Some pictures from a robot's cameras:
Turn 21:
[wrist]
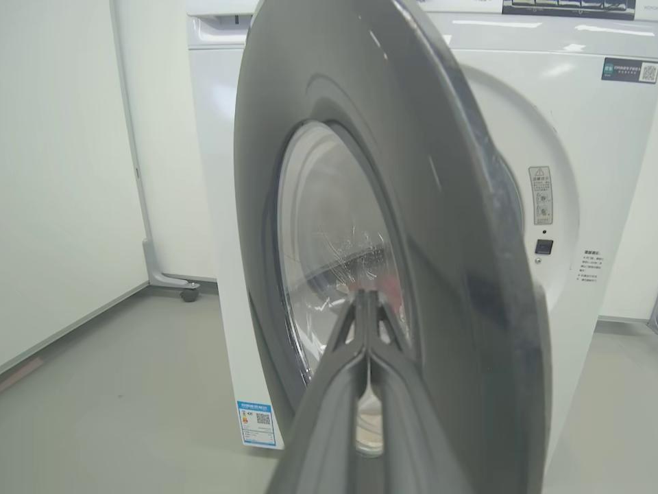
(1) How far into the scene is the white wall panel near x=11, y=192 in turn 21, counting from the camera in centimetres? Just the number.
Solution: 81.3
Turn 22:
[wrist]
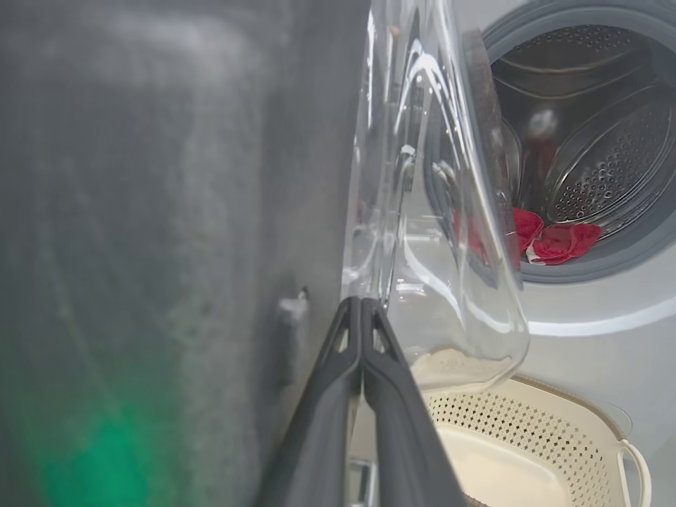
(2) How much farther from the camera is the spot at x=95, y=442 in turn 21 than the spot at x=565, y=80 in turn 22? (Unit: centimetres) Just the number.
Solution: 9.3
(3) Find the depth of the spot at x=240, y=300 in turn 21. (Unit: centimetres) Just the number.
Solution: 54.9
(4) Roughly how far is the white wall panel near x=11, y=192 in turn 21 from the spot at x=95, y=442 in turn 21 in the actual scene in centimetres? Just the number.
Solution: 59.4
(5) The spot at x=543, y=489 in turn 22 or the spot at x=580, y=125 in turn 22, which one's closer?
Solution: spot at x=543, y=489 in turn 22
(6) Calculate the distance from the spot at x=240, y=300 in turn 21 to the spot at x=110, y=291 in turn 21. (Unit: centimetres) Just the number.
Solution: 82.0
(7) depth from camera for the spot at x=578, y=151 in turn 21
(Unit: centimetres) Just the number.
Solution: 38.9
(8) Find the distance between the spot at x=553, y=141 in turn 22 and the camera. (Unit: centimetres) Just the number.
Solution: 66.4
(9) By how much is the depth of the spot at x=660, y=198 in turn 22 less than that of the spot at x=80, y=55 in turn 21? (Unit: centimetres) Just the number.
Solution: 57.9
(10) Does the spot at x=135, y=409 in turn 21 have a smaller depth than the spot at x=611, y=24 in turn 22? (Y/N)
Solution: N.
